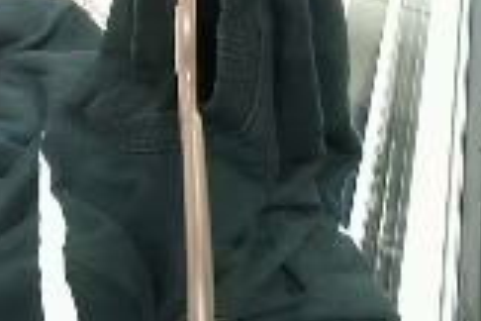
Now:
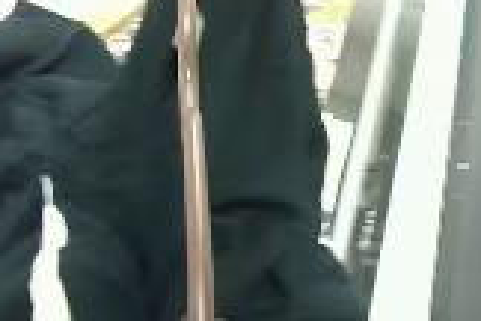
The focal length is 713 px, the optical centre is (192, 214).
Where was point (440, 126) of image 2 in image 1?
[455, 111]
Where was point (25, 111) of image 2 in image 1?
[9, 91]
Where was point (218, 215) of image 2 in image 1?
[229, 199]
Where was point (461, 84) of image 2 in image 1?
[475, 67]
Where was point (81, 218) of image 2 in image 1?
[76, 203]
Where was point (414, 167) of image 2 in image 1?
[430, 154]
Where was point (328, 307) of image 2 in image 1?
[351, 302]
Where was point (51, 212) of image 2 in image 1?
[42, 197]
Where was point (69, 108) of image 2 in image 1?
[59, 87]
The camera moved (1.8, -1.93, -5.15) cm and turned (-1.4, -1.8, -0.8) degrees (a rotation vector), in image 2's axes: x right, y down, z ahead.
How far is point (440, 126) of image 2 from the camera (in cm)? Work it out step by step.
Match in image 1: (455, 111)
Lens distortion: small
Without the rotation = (455, 111) rotated by (1.4, 1.8, 0.8) degrees = (483, 96)
Parallax in x = 483 - 440 = 43 px
Pixels from centre = 483 - 192 = 291 px
Depth = (focal length * move right - pixels from centre * move ahead) / parallax = (713 * 1.8 - 291 * (-5.15)) / 43 = (1283.4 - (-1498.65)) / 43 = 2782.05 / 43 = 64.7 cm
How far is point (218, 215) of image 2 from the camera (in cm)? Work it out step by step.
Match in image 1: (229, 199)
Lens distortion: small
Without the rotation = (229, 199) rotated by (1.4, 1.8, 0.8) degrees = (252, 182)
Parallax in x = 252 - 218 = 34 px
Pixels from centre = 252 - 192 = 60 px
Depth = (focal length * move right - pixels from centre * move ahead) / parallax = (713 * 1.8 - 60 * (-5.15)) / 34 = (1283.4 - (-309)) / 34 = 1592.4 / 34 = 46.8 cm
